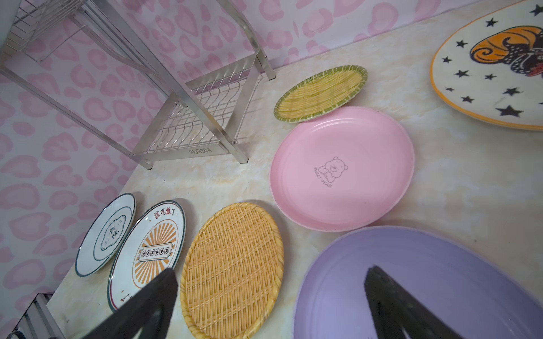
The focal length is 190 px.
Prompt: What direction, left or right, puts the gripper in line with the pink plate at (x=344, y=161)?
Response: Aligning the TCP with the pink plate at (x=344, y=161) requires a shift to the right.

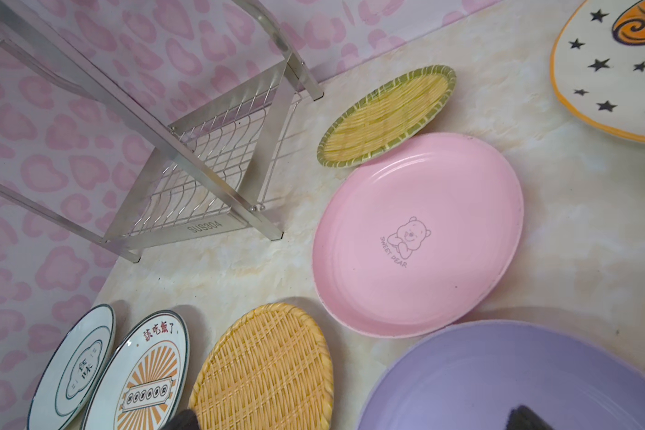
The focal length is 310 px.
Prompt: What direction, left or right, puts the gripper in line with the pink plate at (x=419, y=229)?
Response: Aligning the TCP with the pink plate at (x=419, y=229) requires a shift to the right.

